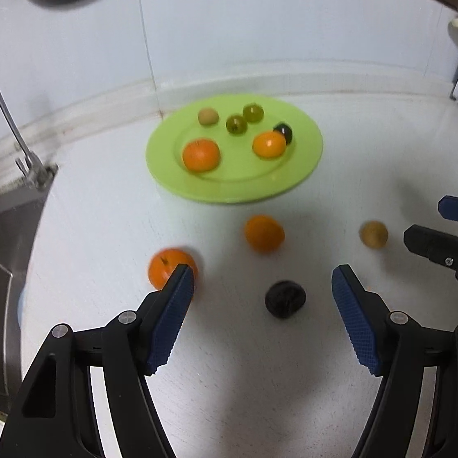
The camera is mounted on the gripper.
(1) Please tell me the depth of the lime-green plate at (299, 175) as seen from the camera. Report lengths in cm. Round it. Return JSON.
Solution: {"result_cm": 26}
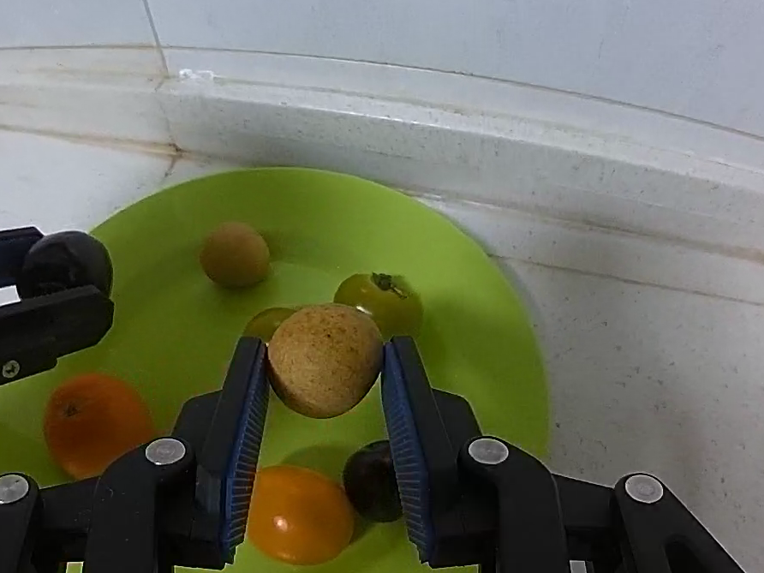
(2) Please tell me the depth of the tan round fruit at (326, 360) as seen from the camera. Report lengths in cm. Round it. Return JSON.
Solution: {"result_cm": 11}
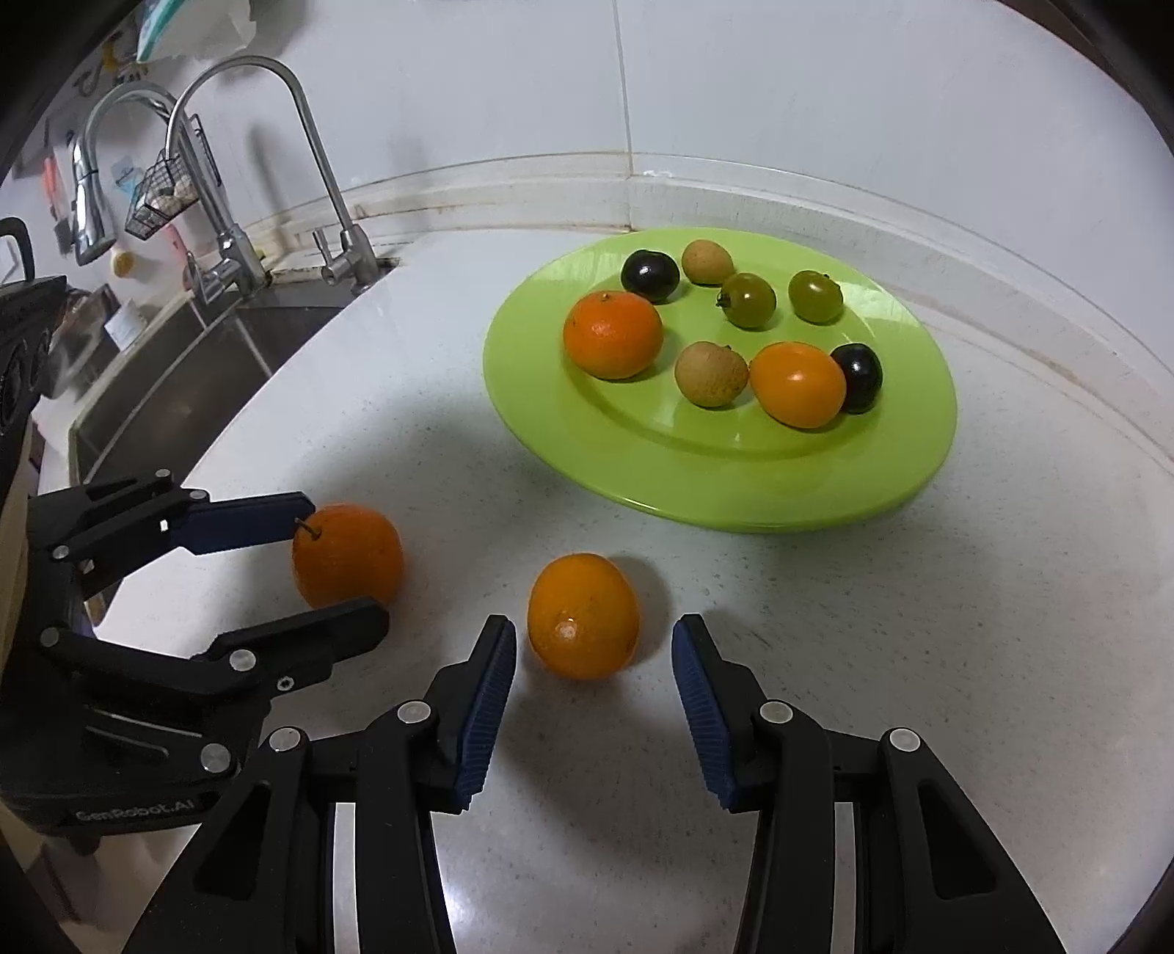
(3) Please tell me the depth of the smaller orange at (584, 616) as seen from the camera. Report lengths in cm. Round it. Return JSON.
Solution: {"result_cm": 11}
